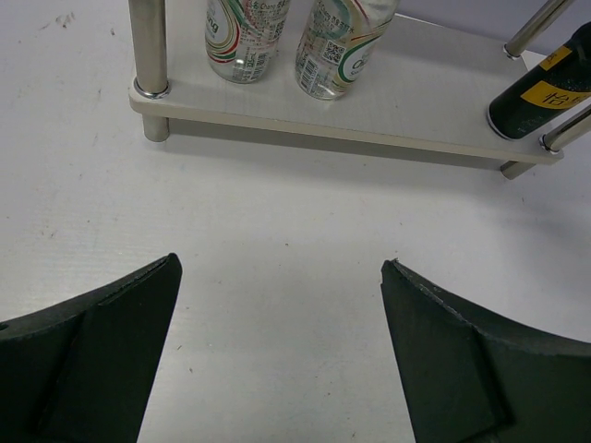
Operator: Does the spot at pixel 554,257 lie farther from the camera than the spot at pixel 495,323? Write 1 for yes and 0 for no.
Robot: 1
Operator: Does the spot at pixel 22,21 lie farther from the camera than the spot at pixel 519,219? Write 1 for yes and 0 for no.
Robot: 0
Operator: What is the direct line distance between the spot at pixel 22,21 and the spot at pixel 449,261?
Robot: ~531 millimetres
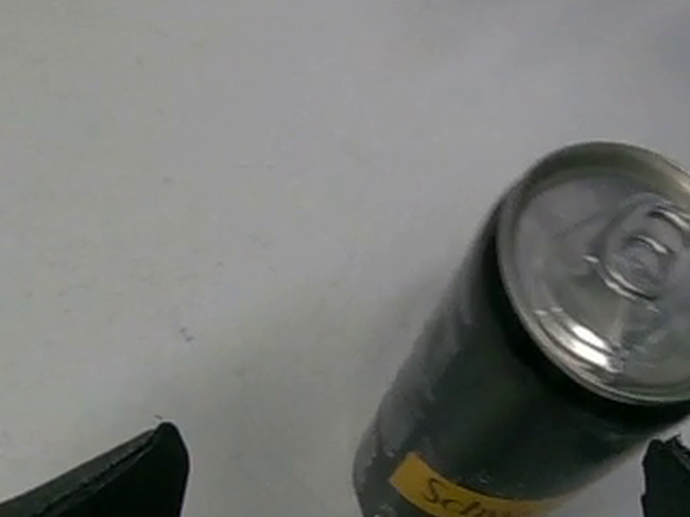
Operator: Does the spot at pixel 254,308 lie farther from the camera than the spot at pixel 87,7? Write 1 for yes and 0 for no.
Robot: 0
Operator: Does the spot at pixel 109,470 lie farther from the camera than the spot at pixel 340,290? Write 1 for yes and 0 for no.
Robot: 0
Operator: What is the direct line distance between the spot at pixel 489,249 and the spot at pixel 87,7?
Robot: ~264 millimetres
